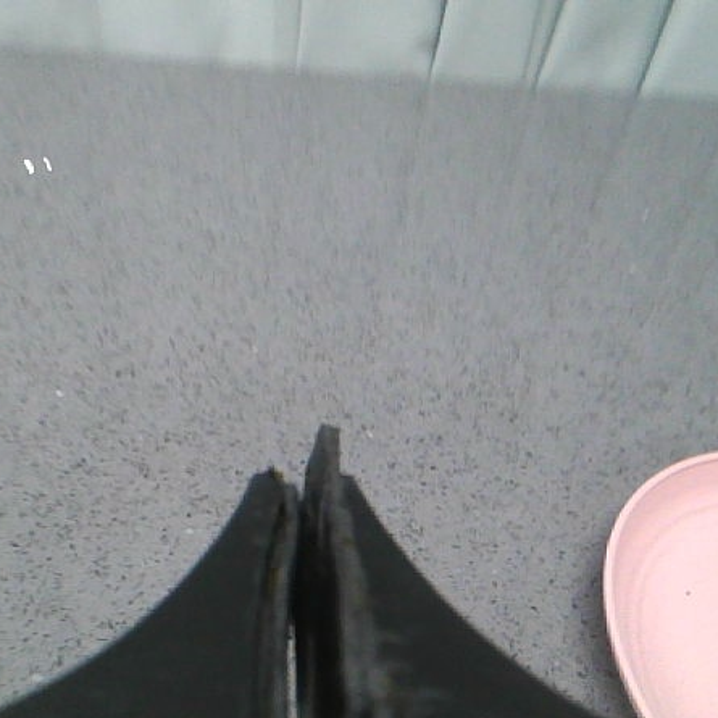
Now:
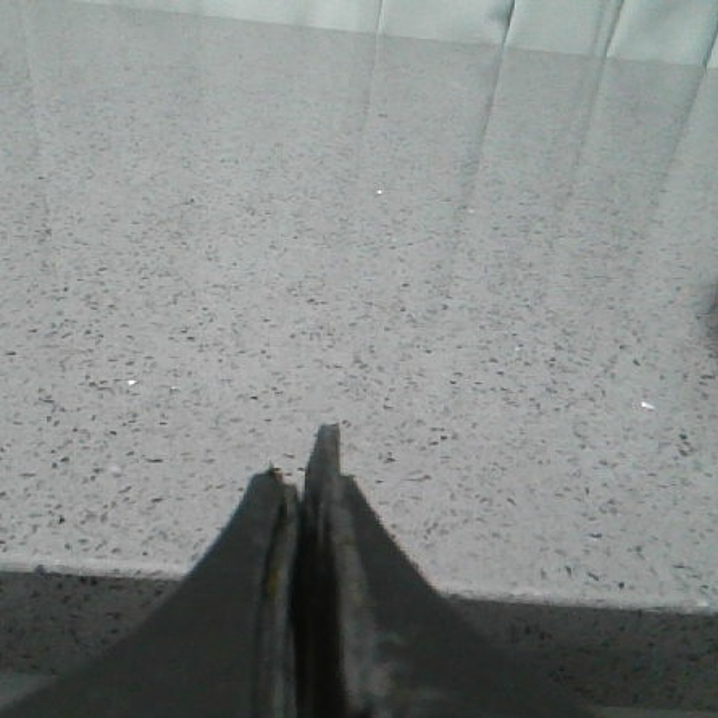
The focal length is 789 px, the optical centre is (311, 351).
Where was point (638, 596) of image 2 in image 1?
out of view
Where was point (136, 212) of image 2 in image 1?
[23, 485]
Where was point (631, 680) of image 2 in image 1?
out of view
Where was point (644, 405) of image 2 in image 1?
out of view
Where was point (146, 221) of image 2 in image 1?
[33, 502]
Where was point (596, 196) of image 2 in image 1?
[499, 378]
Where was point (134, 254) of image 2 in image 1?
[20, 567]
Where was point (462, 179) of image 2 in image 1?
[366, 365]
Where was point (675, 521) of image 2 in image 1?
out of view
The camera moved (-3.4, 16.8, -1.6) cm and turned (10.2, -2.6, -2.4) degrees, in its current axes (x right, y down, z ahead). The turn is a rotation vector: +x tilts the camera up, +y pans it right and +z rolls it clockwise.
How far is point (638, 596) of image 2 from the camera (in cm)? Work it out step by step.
Same point in image 1: out of view, so can't triangulate
Depth by eye ≈ 18.2 cm
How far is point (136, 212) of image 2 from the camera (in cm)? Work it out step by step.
Same point in image 1: (23, 485)
Lens distortion: small
Corrected for the turn = (23, 485) rotated by (-10.2, 2.6, 2.4) degrees = (42, 620)
Shift in y = 620 - 212 = 408 px
Pixels from centre = 620 - 351 = 269 px
Depth = (focal length · move down - pixels from centre · move ahead) / shift = (789 · 16.8 - 269 · (-1.6)) / 408 = (13255.2 - (-430.4)) / 408 = 13685.6 / 408 = 33.5 cm
